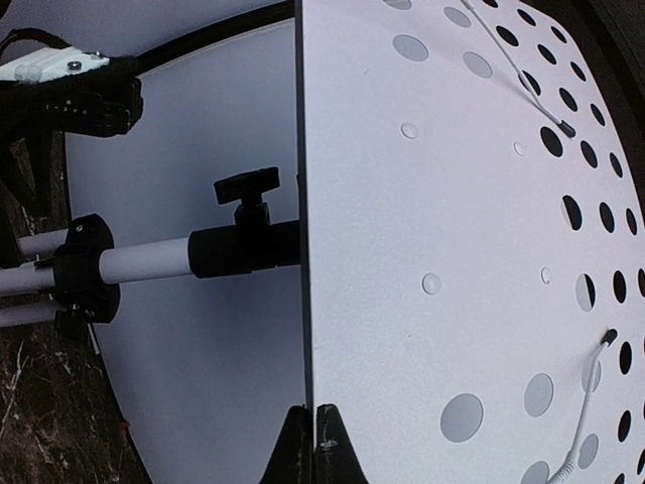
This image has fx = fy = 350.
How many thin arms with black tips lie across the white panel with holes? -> two
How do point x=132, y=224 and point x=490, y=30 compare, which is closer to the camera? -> Between point x=132, y=224 and point x=490, y=30, the one more in the foreground is point x=490, y=30.
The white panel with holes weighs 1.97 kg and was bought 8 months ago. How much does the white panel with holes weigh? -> 1.97 kg
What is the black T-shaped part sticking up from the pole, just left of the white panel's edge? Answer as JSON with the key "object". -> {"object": "tightening knob"}
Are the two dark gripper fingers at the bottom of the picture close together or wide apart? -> close together
